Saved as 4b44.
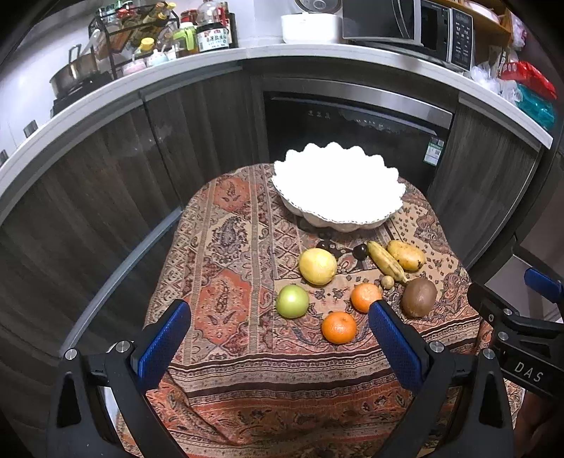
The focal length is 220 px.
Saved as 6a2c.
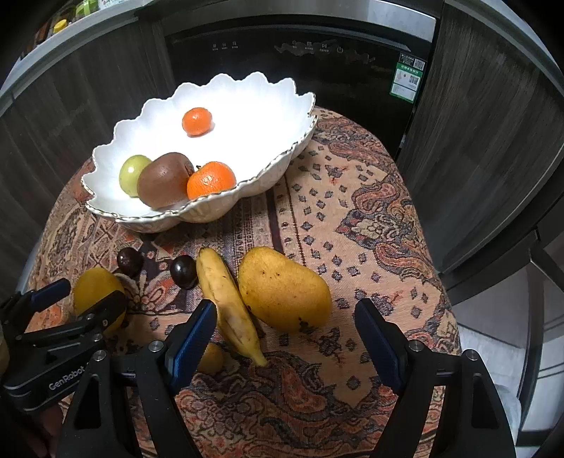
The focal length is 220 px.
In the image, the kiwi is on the left.
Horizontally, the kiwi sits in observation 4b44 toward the right.
